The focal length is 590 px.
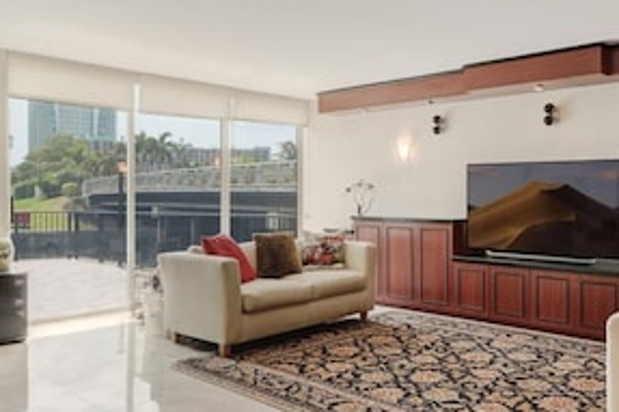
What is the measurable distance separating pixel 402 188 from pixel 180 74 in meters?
2.70

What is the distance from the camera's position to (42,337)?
5144mm

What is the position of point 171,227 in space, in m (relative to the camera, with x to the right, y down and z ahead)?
(-1.49, 0.24, 6.61)

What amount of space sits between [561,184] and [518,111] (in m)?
0.93

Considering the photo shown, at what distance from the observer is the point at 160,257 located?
4.96m

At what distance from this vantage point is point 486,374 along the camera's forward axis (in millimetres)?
3832

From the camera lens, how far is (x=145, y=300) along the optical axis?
5413 millimetres

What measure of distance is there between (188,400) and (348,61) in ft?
10.9

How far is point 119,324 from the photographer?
5.57 metres

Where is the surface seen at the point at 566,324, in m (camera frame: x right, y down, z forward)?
(2.18, 1.00, 4.83)

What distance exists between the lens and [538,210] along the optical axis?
17.4 feet

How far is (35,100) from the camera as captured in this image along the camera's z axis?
554cm

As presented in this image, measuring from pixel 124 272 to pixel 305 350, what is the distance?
101 inches

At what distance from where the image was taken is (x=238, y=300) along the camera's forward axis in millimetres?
4415

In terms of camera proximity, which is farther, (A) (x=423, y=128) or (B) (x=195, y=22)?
(A) (x=423, y=128)

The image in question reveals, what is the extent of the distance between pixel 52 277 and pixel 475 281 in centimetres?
401

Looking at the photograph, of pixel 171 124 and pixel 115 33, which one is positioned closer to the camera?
pixel 115 33

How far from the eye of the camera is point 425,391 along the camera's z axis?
3.52 meters

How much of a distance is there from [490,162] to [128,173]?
3668 mm

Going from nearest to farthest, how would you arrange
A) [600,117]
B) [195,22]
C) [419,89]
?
[195,22], [600,117], [419,89]

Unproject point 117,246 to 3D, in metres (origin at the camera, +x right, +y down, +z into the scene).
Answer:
(-1.92, 0.42, 6.16)

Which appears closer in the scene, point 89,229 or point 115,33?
point 115,33

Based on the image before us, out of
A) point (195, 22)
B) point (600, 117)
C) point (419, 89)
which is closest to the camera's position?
point (195, 22)
